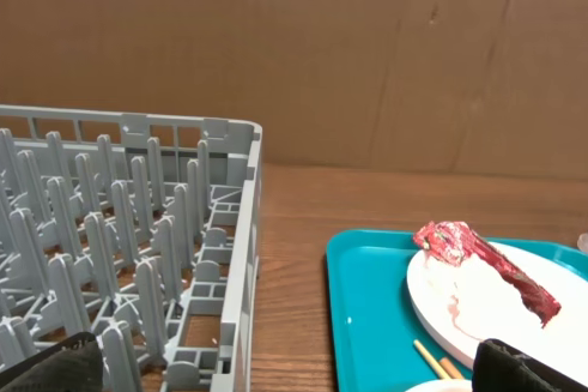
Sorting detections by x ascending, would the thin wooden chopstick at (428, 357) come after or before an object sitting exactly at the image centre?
after

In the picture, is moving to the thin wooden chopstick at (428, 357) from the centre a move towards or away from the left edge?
away from

